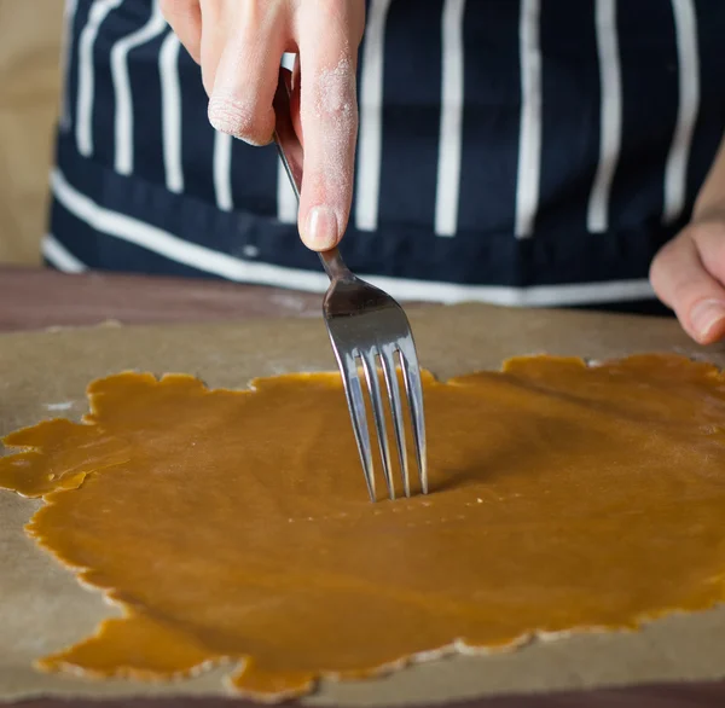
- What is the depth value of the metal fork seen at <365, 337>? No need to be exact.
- 49 cm
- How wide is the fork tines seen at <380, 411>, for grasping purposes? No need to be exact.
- 2 cm
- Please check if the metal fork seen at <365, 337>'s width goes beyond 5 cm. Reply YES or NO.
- NO
